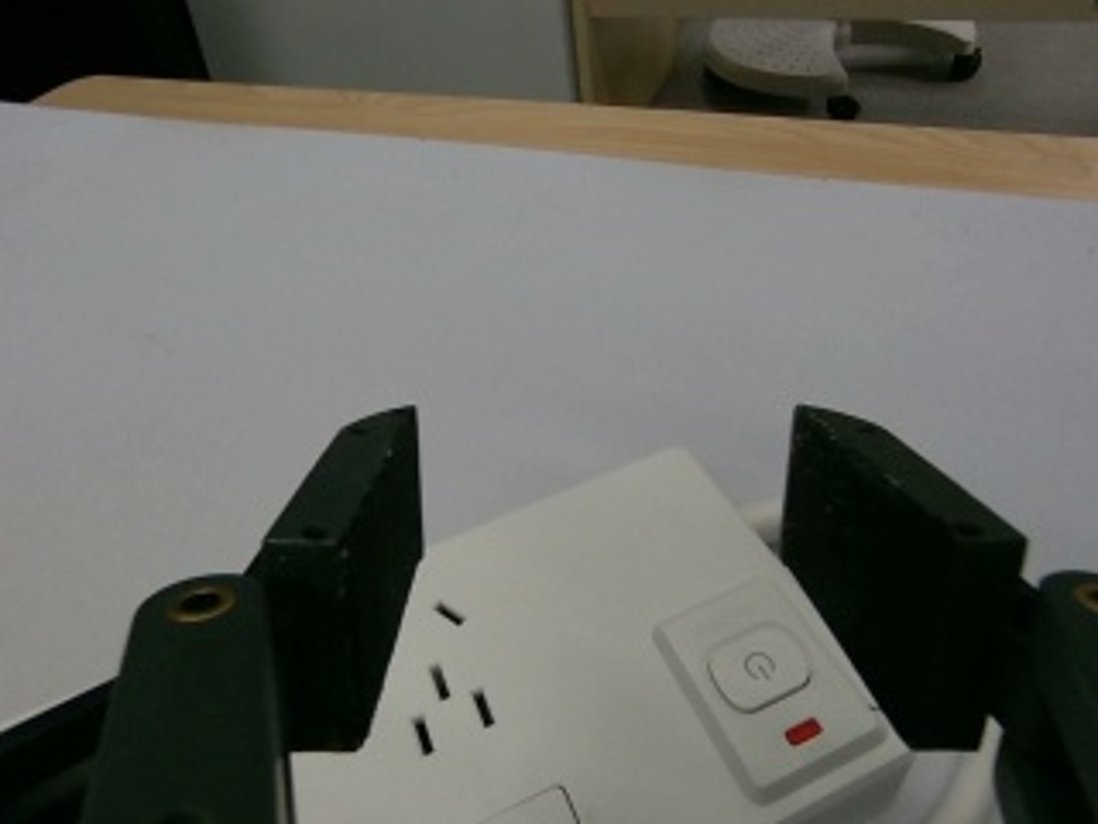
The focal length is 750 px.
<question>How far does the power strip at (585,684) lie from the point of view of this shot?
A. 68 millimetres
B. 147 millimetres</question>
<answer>B.</answer>
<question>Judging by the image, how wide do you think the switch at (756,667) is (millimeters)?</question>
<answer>18 millimetres</answer>
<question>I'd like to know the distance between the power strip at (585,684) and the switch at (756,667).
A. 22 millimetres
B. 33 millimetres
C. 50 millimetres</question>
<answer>B.</answer>
